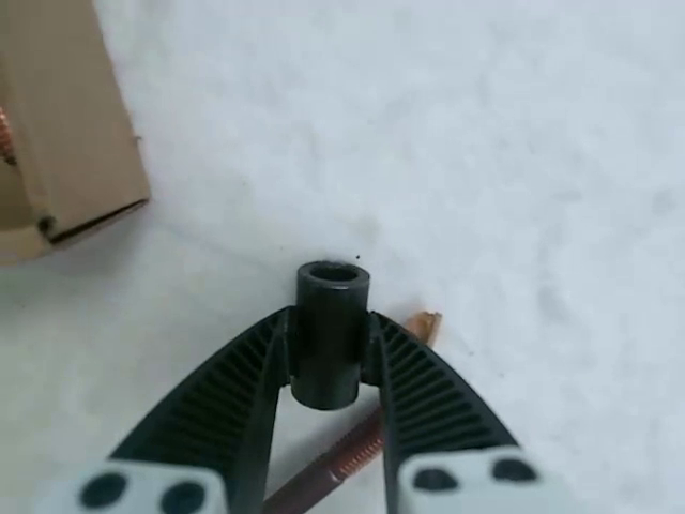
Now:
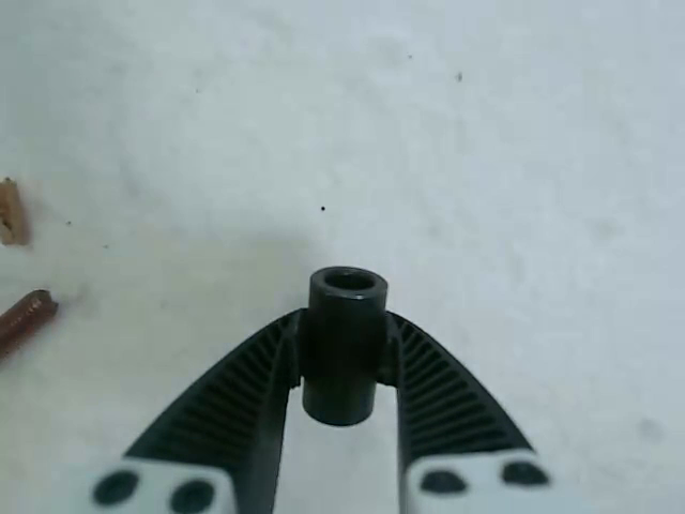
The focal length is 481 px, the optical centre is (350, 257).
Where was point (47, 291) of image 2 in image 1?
hidden
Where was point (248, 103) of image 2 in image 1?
out of view
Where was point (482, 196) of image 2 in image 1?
out of view
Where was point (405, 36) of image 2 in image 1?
out of view
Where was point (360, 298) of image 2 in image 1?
moved
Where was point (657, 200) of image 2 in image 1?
out of view
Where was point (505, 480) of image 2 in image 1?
on the gripper
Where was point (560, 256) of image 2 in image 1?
out of view
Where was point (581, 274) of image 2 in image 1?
out of view
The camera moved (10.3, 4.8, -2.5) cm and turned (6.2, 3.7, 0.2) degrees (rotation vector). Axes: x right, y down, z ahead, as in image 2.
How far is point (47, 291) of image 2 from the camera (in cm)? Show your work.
In image 1: hidden, so can't triangulate
Depth by eye ≈ 14.4 cm
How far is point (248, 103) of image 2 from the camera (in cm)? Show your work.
In image 1: out of view, so can't triangulate
Depth by eye ≈ 13.2 cm
